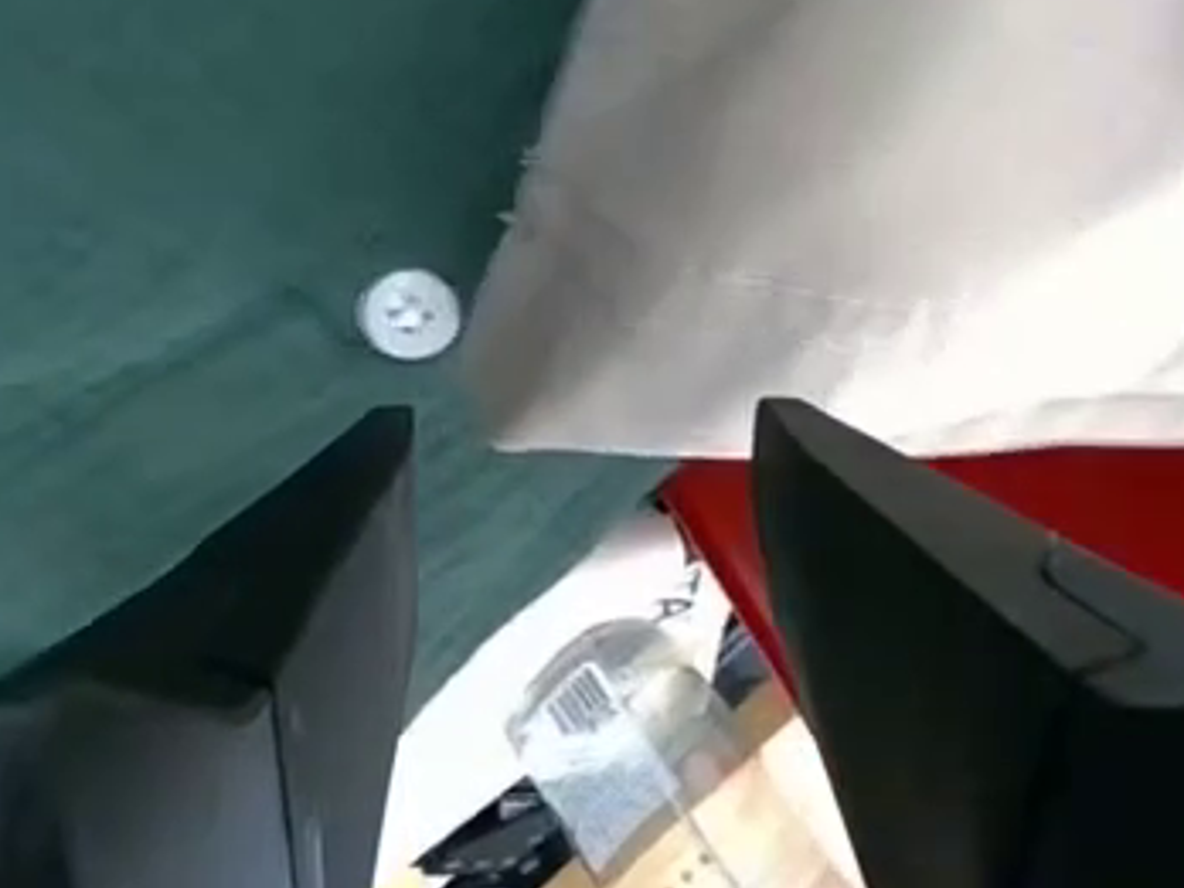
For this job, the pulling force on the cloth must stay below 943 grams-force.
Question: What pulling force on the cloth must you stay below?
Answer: The pulling force must stay below 943 grams-force.

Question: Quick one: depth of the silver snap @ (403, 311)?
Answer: 13.9 cm

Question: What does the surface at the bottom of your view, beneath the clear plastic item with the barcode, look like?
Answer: Light wood

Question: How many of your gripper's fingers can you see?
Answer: Two gripper fingers are visible.

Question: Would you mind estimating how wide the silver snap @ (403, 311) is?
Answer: 1.4 cm

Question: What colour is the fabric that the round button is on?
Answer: Dark green or teal

